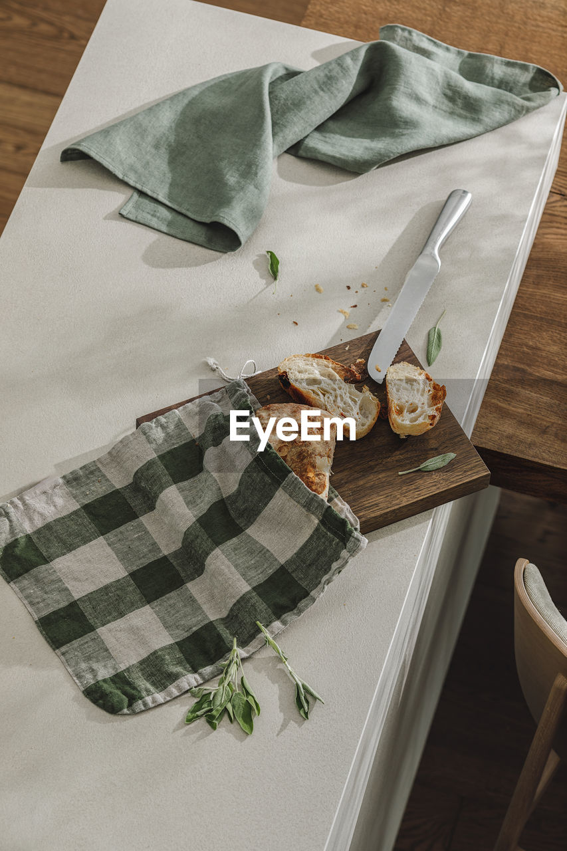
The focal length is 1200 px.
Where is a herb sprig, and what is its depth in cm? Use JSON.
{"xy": [299, 683], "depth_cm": 136.9}
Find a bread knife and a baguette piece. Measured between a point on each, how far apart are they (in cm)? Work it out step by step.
Bread knife: at (415, 286), depth: about 167.3 cm
Baguette piece: at (330, 389), depth: about 152.3 cm
Difference across the image: about 19.5 cm
Depth difference = 167.3 - 152.3 = 15.0 cm
Straight-line distance = sqrt(difference across the image^2 + depth difference^2) = sqrt(19.5^2 + 15.0^2) = 24.6 cm
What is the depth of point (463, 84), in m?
1.91
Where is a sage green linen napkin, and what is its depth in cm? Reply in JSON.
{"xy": [309, 120], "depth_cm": 184.1}
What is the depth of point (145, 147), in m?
1.80
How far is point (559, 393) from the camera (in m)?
1.81
